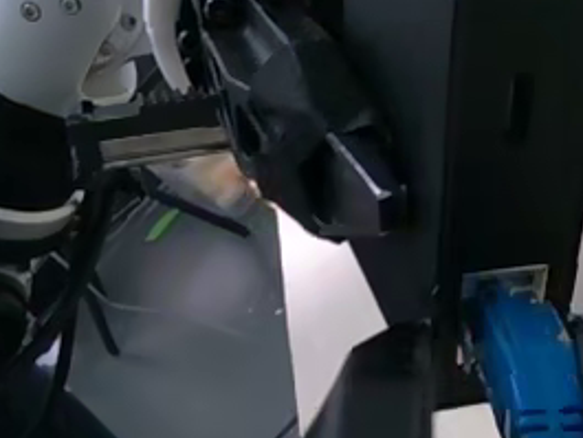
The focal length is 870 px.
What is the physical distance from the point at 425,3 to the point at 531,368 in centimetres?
4.1

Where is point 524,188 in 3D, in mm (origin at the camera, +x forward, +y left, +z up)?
(98, -27, 4)

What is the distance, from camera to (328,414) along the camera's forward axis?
0.075 meters

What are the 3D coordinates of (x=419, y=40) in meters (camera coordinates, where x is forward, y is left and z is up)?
(0.097, -0.014, 0.020)

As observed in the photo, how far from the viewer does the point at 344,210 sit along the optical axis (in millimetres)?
116

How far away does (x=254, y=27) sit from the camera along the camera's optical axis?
6.13 inches

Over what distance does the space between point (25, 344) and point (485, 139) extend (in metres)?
0.268

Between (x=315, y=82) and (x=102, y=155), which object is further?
(x=102, y=155)

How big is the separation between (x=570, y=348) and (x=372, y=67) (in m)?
0.047

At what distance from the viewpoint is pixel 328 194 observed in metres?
0.120

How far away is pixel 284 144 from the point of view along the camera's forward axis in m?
0.126

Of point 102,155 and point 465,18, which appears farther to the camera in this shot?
point 102,155

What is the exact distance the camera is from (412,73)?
0.101 meters

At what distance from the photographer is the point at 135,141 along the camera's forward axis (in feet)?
0.622

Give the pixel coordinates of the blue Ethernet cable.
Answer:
(540, 401)

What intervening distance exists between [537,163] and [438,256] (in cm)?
1.6

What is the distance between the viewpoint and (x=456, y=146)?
94 mm
